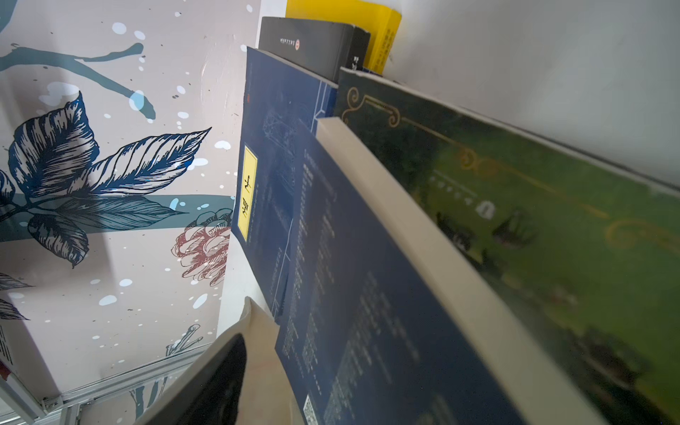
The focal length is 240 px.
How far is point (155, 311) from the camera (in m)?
0.65
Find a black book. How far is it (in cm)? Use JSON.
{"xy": [322, 46], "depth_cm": 14.7}
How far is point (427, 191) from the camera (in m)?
0.09
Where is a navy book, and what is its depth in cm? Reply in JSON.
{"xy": [287, 96], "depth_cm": 16.2}
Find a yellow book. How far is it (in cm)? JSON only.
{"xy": [376, 18], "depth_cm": 14.4}
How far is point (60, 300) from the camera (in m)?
0.50
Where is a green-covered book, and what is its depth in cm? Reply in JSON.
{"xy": [565, 229], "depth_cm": 6.3}
